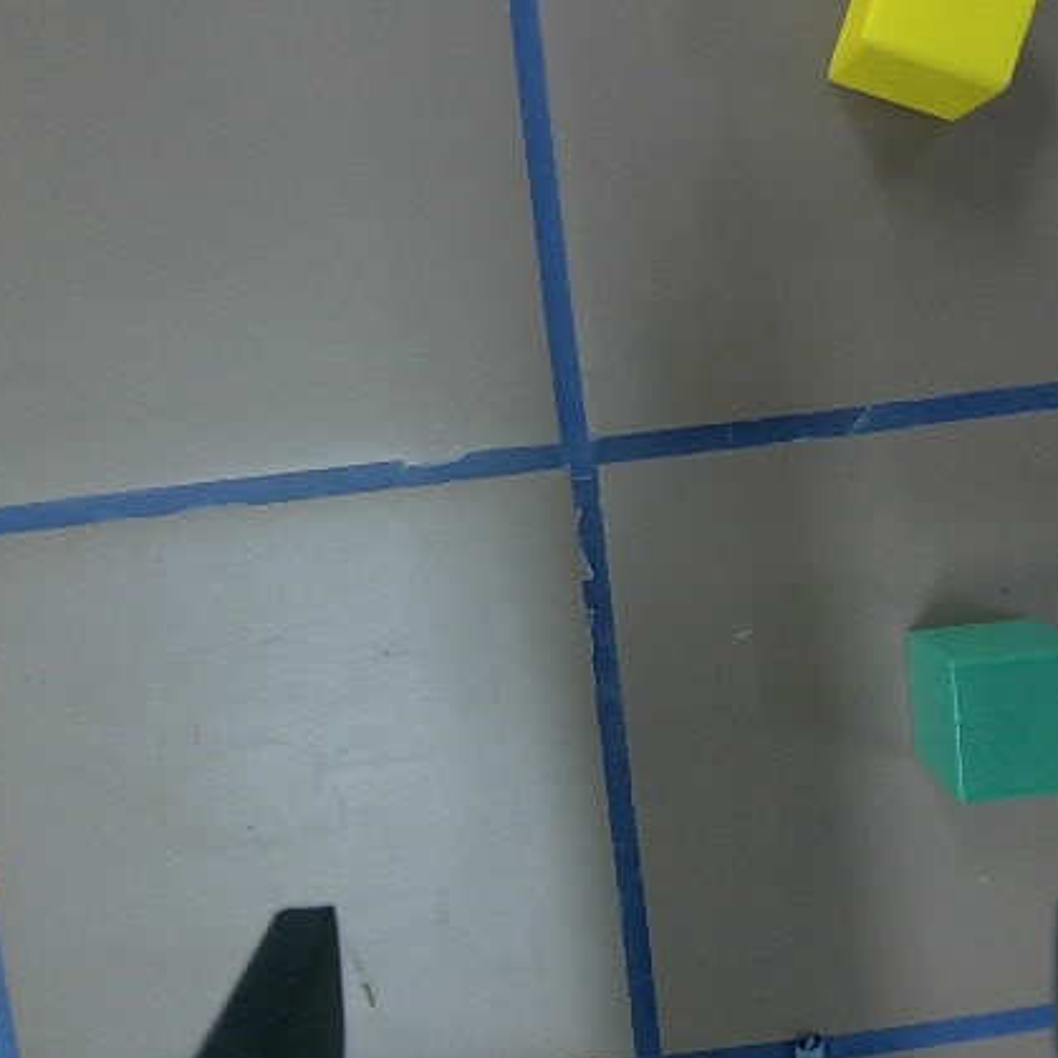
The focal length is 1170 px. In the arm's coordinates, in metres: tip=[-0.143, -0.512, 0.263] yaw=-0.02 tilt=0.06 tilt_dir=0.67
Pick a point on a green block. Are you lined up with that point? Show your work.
Green block: at (1008, 710)
Spot straight below the gripper: (602, 606)
Offset right in the picture ≈ 0.134 m
Offset up in the picture ≈ -0.030 m
Picture right, in the arm's axes = (cos(yaw), sin(yaw)) = (cos(-0.02), sin(-0.02)) = (1.000, -0.020)
Picture up, in the arm's axes = (-sin(yaw), cos(yaw)) = (0.020, 1.000)
Move = offset right × picture right + offset up × picture up = 0.134 × (1.000, -0.020) + (-0.030) × (0.020, 1.000) = (0.133, -0.033) m
Target = tip + move = (-0.143, -0.512) + (0.133, -0.033) = (-0.010, -0.545) m
Length of the move = √(0.133² + (-0.033)²) = 0.137 m
Lined up (within 0.02 m)? 0.137 ≥ 0.02, so no
